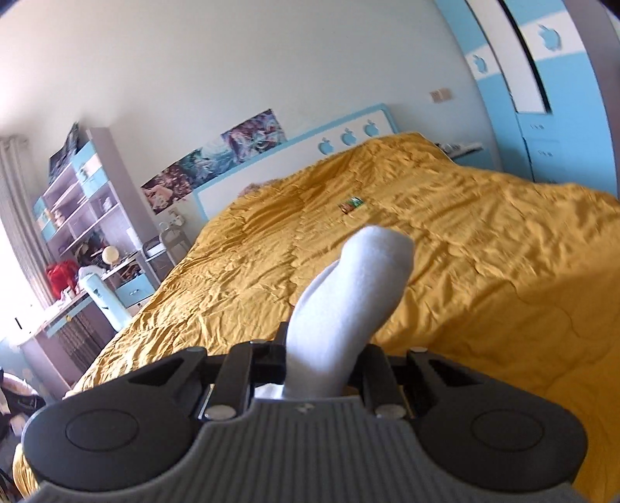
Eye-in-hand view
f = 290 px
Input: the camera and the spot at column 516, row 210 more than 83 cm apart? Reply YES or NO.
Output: NO
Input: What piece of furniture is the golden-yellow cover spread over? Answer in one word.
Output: Bed
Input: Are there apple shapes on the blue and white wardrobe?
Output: Yes, blue apple shapes
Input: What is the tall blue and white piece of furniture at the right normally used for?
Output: Storing clothes
